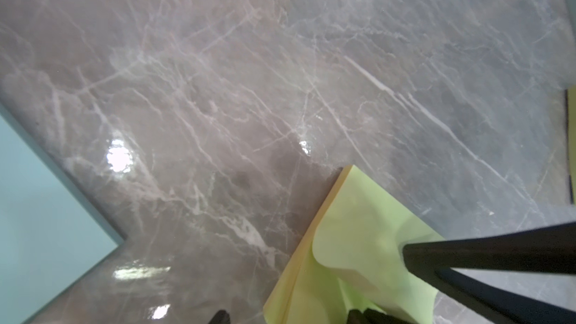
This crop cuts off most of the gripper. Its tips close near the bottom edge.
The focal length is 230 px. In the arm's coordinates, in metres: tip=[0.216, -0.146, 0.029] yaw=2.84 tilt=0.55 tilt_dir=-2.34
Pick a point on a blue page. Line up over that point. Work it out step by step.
Blue page: at (38, 236)
Where the gripper would land: (280, 303)
Error right in the image ≈ -0.089 m
Error up in the image ≈ 0.035 m
Image right, in the arm's axes = (cos(yaw), sin(yaw)) = (cos(2.84), sin(2.84)) = (-0.955, 0.297)
Image up, in the arm's axes = (-sin(yaw), cos(yaw)) = (-0.297, -0.955)
Move = error right · image right + error up · image up = -0.089 · (-0.955, 0.297) + 0.035 · (-0.297, -0.955) = (0.075, -0.060) m
Target = tip + move = (0.216, -0.146) + (0.075, -0.060) = (0.291, -0.206) m
Length of the move = √(0.075² + (-0.060)²) = 0.096 m
Lined up already (within 0.02 m)? 0.096 ≥ 0.02, so no
